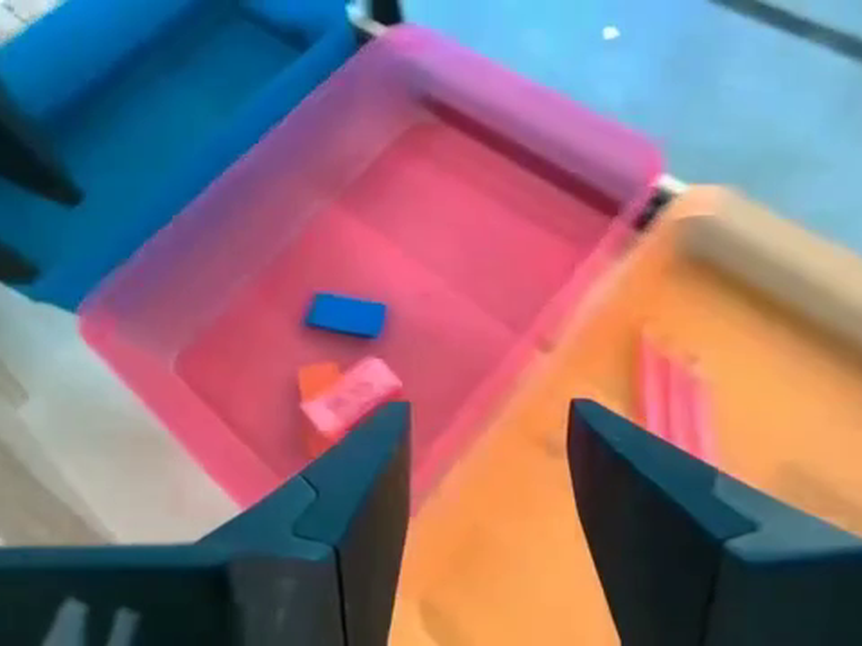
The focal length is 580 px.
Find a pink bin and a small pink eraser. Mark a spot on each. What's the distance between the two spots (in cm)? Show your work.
Pink bin: pixel (437, 196), depth ≈ 37.7 cm
Small pink eraser: pixel (369, 384), depth ≈ 31.5 cm
Offset across the image ≈ 12.1 cm
Depth offset = 37.7 - 31.5 = 6.2 cm
Distance = √(offset across the image² + depth offset²) = √(12.1² + 6.2²) = 13.6 cm
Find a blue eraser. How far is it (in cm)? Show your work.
Pixel: (345, 314)
Opposite edges: (312, 308), (382, 322)
Apparent span = √((382 - 312)² + (322 - 308)²) = 71 px
Real span ≈ 4.3 cm
Depth = focal length · real span / apparent span = 580 · 4.3 / 71 = 35.1 cm
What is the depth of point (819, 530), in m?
0.061
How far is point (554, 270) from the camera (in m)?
0.344
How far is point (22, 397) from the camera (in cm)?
35.0
